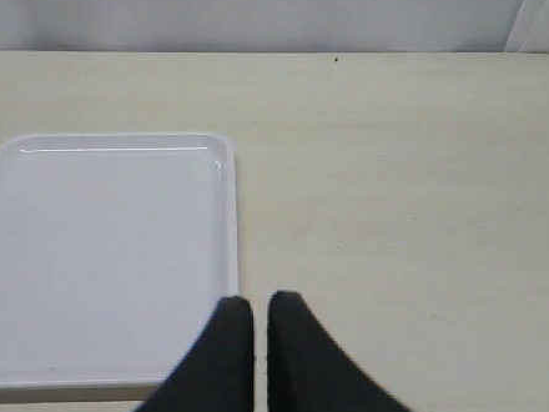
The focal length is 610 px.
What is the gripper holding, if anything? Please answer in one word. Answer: Nothing
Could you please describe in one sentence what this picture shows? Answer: A white, rounded-corner tray sits on the left of a pale wooden surface, with two dark gripper fingers reaching in from the bottom edge and a light grey area along the top.
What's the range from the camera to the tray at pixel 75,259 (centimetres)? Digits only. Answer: 41.7
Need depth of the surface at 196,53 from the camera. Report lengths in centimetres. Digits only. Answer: 71.0
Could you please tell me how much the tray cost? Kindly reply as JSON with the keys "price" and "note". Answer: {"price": null, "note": "The price can't be told from the photo."}
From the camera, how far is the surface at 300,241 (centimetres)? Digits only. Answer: 44.4
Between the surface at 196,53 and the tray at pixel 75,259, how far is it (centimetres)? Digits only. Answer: 36.6
